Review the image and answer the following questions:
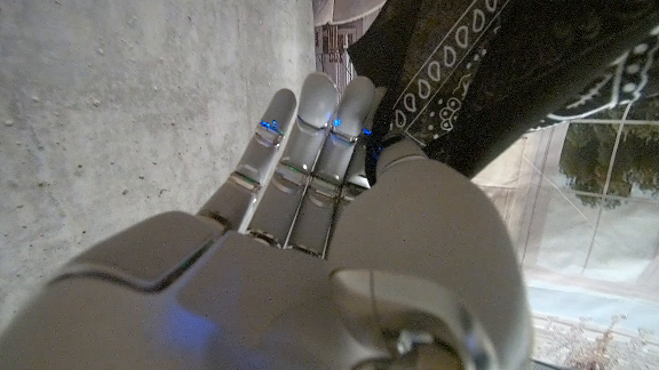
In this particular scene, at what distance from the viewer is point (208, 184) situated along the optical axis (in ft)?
1.704

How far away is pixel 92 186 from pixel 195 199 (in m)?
0.165

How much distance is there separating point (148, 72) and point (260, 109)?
26.6 cm

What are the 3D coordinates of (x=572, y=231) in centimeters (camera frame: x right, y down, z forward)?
(49.3, 8.7, 51.0)

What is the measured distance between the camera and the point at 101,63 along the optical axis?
1.080 ft

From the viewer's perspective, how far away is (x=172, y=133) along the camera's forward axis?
1.413 ft

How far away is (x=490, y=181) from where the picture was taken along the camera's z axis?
0.586 m

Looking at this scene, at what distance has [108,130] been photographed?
347 millimetres

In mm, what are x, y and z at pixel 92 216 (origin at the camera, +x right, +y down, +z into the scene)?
(-319, 39, 344)

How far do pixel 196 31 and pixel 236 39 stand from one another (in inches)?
3.82

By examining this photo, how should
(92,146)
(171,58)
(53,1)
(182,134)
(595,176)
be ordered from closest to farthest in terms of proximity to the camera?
1. (53,1)
2. (92,146)
3. (171,58)
4. (182,134)
5. (595,176)

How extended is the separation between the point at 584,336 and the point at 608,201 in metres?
0.314

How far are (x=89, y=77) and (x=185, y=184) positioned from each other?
0.644ft

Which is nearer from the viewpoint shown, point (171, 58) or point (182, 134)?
point (171, 58)

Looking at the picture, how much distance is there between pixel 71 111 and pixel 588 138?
831mm

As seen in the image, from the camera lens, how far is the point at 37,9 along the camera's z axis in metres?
0.274

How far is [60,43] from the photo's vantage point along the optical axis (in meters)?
0.293

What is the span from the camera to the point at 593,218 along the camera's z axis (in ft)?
1.613

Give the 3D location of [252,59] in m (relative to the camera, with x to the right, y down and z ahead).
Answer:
(-0.174, -0.260, 0.579)

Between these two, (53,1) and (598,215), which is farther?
(598,215)

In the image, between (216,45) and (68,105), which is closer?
(68,105)

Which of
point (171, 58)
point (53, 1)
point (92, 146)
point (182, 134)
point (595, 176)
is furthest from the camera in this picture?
point (595, 176)

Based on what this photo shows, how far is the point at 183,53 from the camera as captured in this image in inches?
16.91
